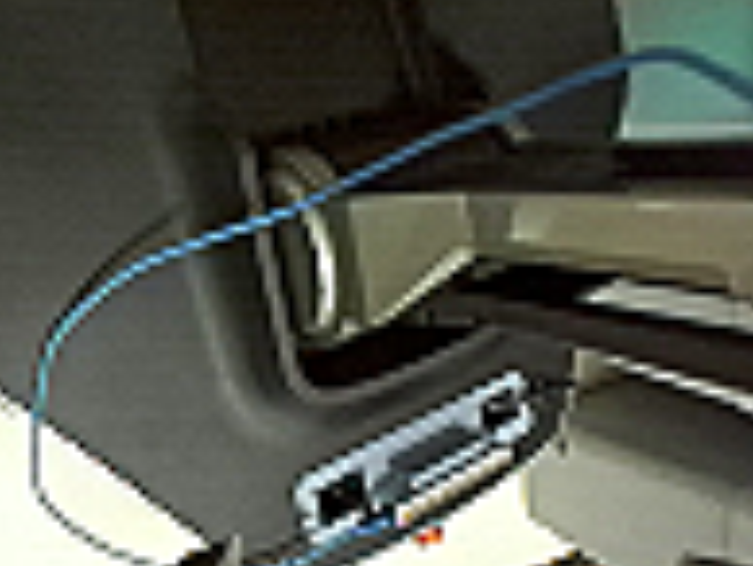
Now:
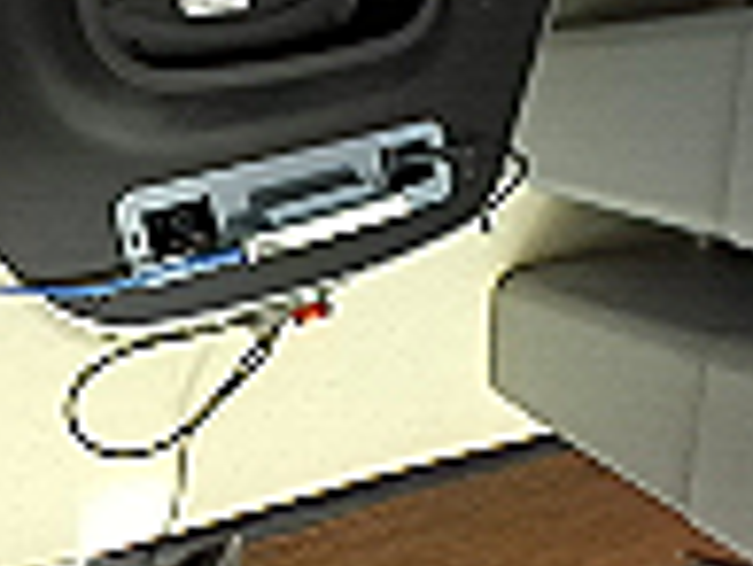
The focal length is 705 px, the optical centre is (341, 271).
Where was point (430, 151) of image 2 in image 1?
[515, 397]
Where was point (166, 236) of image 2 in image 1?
[330, 503]
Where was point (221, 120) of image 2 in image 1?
[368, 409]
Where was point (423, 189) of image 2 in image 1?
[511, 429]
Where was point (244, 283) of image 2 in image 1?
[387, 531]
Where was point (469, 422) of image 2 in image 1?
[507, 549]
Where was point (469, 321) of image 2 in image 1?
hidden
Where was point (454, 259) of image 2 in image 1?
hidden
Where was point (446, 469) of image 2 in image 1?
out of view
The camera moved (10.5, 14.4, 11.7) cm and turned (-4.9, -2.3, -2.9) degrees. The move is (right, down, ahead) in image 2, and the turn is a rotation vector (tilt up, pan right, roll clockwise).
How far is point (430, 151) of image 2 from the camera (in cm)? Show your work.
In image 1: (515, 397)
Lens distortion: small
Without the rotation = (515, 397) rotated by (4.9, 2.3, 2.9) degrees = (538, 346)
Disparity in y = 346 - 151 = 195 px
Pixels from centre = 346 - 271 = 75 px
Depth = (focal length * move down - pixels from centre * move ahead) / disparity = (705 * 14.4 - 75 * 11.7) / 195 = (10152 - 877.5) / 195 = 9274.5 / 195 = 47.6 cm
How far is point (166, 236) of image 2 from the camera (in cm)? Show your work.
In image 1: (330, 503)
Lens distortion: small
Without the rotation = (330, 503) rotated by (4.9, 2.3, 2.9) degrees = (348, 438)
Disparity in y = 438 - 236 = 202 px
Pixels from centre = 438 - 271 = 167 px
Depth = (focal length * move down - pixels from centre * move ahead) / disparity = (705 * 14.4 - 167 * 11.7) / 202 = (10152 - 1953.9) / 202 = 8198.1 / 202 = 40.6 cm
